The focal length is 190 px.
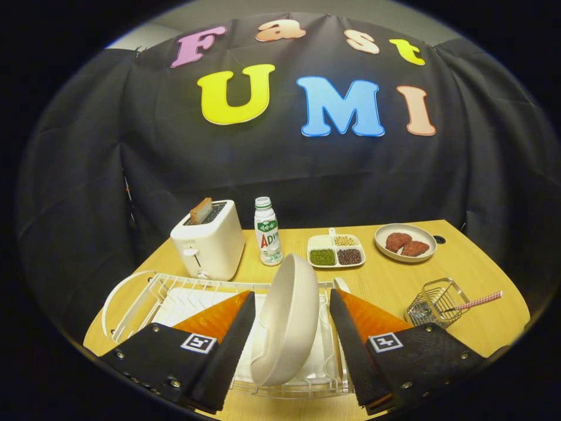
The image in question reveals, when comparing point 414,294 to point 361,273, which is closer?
point 414,294

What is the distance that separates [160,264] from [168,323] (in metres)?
0.264

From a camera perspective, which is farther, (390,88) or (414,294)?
(390,88)

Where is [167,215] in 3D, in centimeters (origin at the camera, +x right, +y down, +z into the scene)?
(-51.9, 2.0, 76.8)

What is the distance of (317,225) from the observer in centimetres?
78.1

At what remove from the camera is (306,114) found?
63.6 cm

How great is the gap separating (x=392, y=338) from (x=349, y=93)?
85.3cm

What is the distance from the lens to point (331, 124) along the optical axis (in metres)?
0.650

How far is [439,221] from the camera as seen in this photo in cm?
55.6

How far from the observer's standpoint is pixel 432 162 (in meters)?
0.659

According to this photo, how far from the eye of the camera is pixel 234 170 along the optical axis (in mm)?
702

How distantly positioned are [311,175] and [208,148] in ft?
1.366

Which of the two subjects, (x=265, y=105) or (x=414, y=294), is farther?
(x=265, y=105)

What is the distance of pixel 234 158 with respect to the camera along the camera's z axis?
687 millimetres

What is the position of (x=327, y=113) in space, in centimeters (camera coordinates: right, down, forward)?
(17.2, -43.1, 63.5)

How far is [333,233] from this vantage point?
0.565 metres

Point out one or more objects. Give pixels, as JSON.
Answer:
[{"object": "spoon", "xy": [478, 302]}, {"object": "white coated-wire dish rack", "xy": [151, 298]}, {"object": "shiny metal wire basket", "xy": [437, 302]}, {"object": "plate", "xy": [288, 319]}]

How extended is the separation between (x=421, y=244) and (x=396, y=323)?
49.5 centimetres
